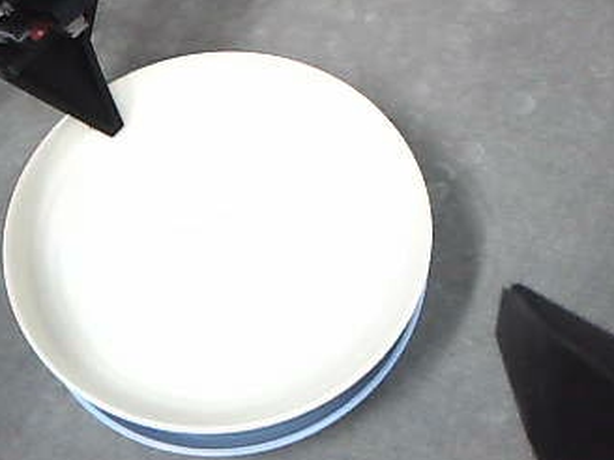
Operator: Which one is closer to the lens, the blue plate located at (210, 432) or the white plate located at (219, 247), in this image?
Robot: the blue plate
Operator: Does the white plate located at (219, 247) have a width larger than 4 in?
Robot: yes
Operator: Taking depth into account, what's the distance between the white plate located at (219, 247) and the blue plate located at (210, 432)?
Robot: 3.8 in
